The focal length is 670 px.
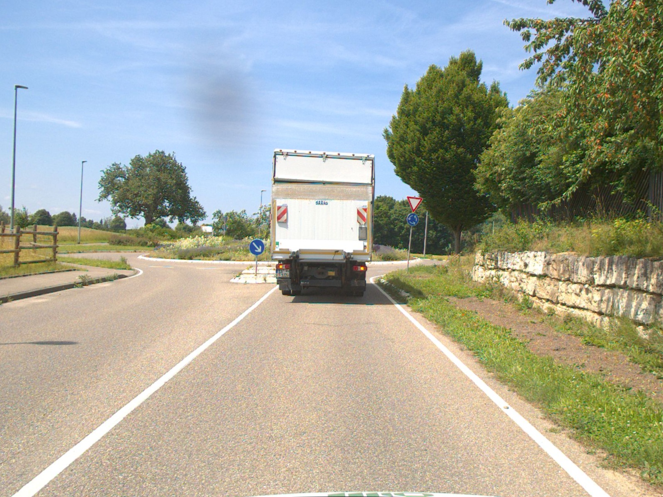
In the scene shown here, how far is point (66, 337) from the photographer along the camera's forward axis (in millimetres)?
9966

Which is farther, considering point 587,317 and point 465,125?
point 465,125

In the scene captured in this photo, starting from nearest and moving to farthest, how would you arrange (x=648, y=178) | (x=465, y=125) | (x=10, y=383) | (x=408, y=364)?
(x=10, y=383)
(x=408, y=364)
(x=648, y=178)
(x=465, y=125)

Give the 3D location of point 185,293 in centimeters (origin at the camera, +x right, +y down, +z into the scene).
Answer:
(-412, 120, 1899)

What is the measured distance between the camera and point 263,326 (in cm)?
1195

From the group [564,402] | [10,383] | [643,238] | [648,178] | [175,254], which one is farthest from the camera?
[175,254]

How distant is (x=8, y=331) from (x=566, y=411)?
8.24 metres

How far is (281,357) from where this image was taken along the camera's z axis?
870cm

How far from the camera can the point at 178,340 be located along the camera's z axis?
9997 millimetres

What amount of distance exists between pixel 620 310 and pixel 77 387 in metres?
8.64

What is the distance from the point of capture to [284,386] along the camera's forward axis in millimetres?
7007

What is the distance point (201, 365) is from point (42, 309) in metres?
7.36

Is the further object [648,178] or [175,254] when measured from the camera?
[175,254]

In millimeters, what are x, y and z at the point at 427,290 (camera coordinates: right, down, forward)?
(2797, 1161, 19443)

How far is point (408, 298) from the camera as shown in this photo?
18.1 meters

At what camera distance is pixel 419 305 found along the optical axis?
53.2ft

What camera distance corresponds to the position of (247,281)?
2488 centimetres

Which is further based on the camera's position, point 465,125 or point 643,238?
point 465,125

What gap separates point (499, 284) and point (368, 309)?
15.9ft

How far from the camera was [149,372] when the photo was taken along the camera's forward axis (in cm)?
763

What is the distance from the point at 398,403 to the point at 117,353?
4.16m

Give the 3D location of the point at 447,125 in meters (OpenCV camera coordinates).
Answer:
(5.55, -5.60, 31.87)

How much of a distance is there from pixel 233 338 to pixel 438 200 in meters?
24.1
